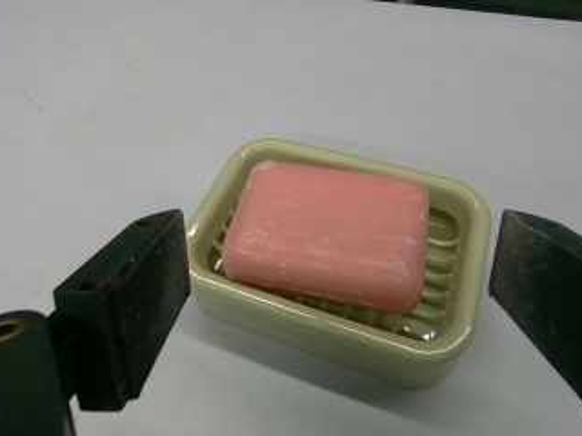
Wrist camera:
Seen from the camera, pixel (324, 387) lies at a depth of 16.0 centimeters.
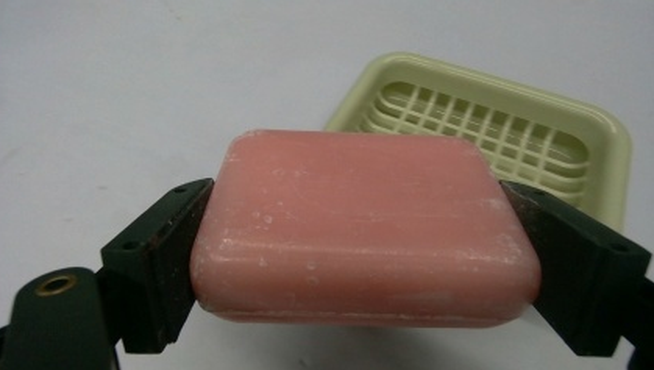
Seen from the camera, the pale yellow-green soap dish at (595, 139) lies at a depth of 15.0 centimeters.
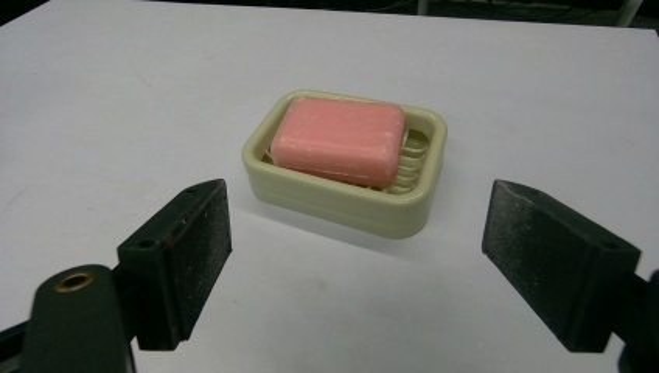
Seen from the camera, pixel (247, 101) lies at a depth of 30.5 centimeters.
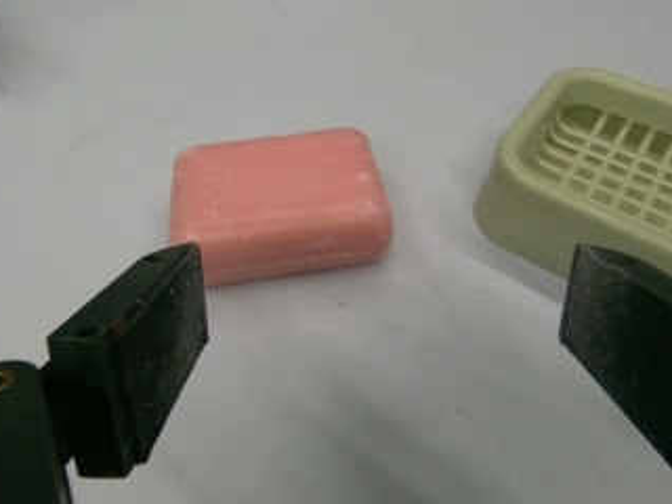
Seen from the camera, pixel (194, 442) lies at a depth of 14.0 centimeters.
